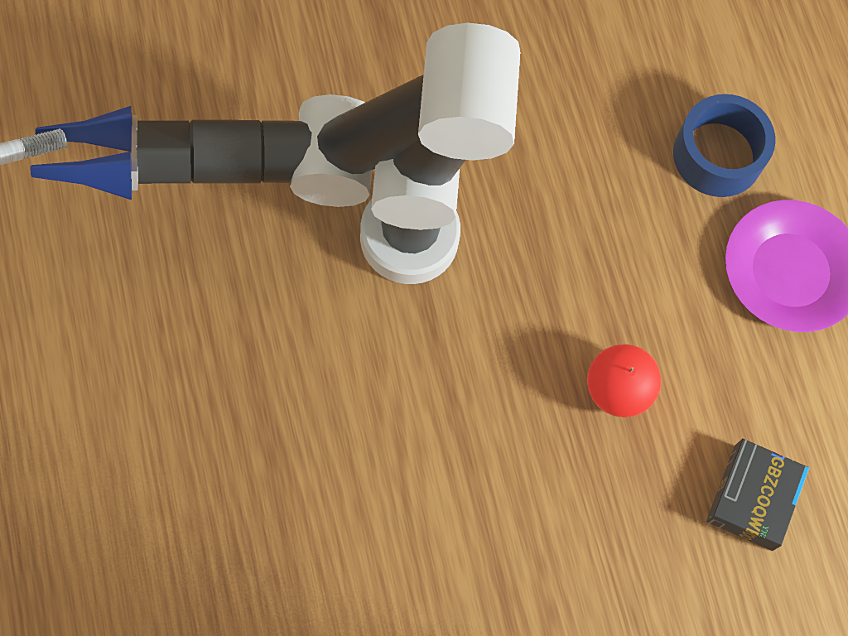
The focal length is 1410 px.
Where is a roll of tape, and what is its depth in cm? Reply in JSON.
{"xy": [735, 118], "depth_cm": 149.4}
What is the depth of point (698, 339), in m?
1.43
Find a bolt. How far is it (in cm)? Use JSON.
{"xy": [32, 146], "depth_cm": 132.2}
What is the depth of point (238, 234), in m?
1.44
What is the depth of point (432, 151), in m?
1.15
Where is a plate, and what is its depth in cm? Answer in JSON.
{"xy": [791, 265], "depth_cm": 146.1}
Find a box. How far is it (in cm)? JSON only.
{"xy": [758, 494], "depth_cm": 135.2}
